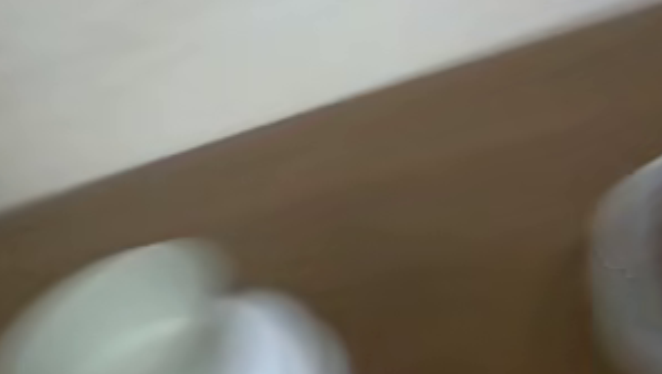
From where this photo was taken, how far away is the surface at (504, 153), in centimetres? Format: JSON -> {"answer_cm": 47.6}
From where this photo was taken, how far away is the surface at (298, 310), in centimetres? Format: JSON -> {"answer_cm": 42.1}
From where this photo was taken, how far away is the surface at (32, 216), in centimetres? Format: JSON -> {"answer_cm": 74.4}
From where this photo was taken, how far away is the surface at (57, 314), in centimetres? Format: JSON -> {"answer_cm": 36.1}
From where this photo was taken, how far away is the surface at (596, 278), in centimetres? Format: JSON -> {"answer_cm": 35.5}
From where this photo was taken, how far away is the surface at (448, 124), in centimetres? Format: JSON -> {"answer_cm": 53.6}
